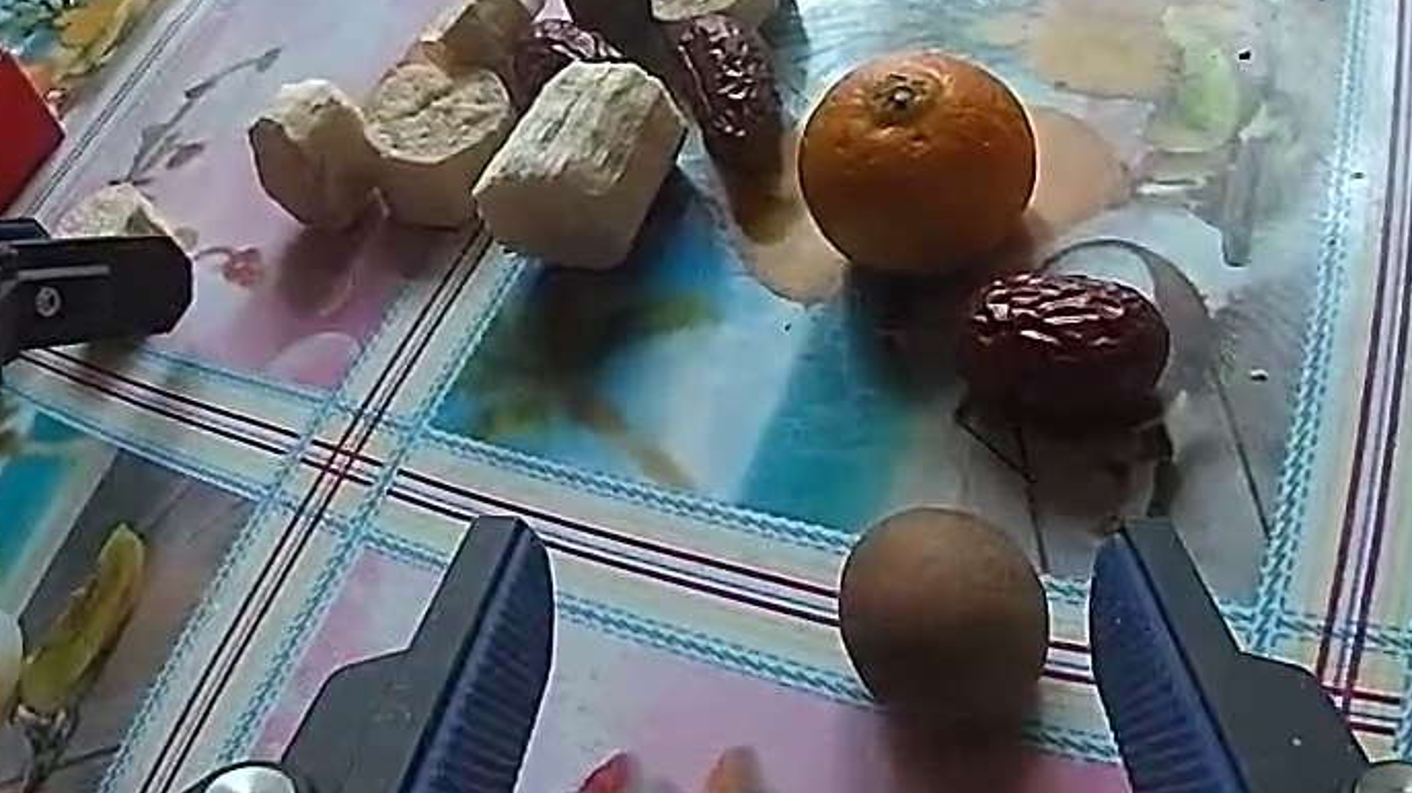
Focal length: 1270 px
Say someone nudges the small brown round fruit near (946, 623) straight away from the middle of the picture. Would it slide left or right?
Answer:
right
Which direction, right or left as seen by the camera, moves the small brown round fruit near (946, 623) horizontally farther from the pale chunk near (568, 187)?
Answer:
right
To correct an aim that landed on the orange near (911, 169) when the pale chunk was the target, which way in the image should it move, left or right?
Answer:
left
